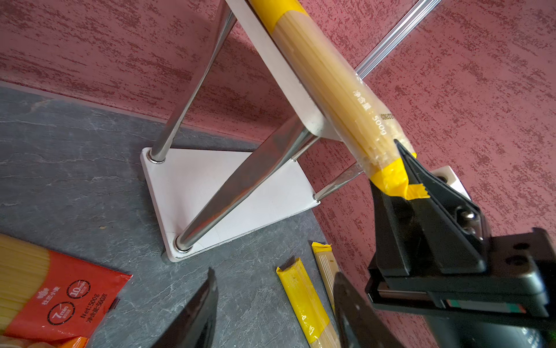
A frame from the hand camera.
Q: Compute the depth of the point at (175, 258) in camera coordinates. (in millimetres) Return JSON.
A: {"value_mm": 291}
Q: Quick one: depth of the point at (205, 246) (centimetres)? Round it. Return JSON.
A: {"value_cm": 33}
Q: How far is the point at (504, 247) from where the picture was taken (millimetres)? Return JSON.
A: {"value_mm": 111}
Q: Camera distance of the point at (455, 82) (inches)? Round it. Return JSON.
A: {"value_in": 21}
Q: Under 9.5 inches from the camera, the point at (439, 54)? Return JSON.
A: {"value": false}
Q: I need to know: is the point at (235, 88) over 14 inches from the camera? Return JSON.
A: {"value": true}
